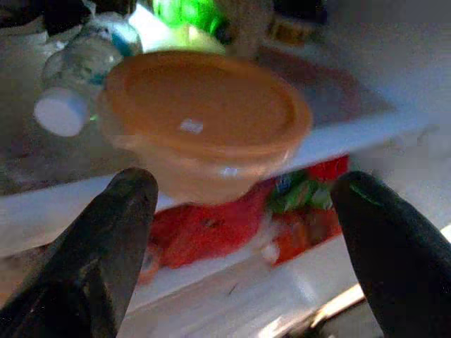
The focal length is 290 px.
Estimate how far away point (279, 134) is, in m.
0.172
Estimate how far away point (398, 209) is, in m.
0.072
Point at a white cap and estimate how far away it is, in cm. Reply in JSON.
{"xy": [60, 107], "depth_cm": 18.6}
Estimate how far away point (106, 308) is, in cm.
6.3
